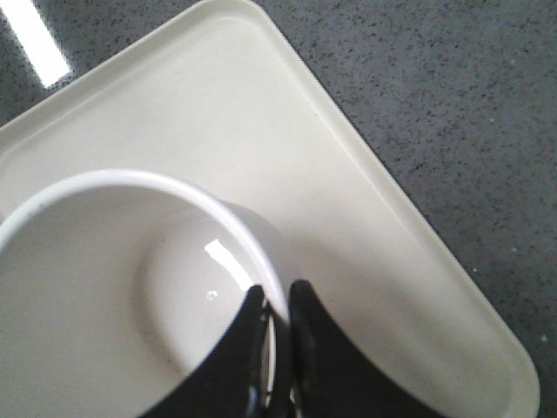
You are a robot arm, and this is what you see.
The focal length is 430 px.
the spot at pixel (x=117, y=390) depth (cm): 15.6
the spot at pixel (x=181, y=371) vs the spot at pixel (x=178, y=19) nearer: spot at pixel (x=181, y=371)
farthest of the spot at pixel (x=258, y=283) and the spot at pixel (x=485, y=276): spot at pixel (x=485, y=276)
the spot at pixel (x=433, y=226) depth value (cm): 24.6
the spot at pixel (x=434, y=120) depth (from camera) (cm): 26.0
